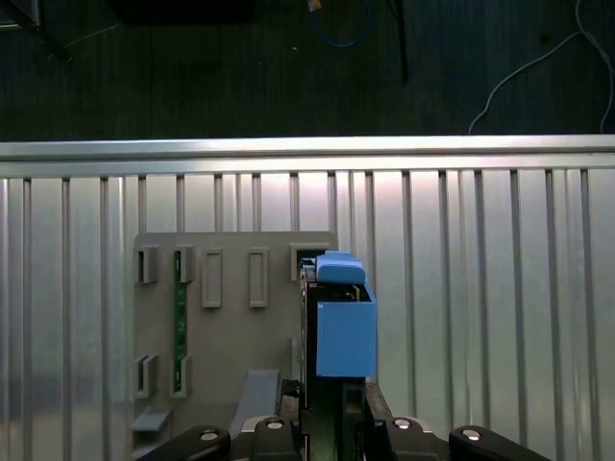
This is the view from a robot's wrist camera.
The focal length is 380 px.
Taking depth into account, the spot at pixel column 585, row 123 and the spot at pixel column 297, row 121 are 968 millimeters apart.
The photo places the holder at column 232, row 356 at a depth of 384 millimeters.
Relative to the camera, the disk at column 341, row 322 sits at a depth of 121 millimeters.
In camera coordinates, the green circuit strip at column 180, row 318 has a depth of 367 millimeters.
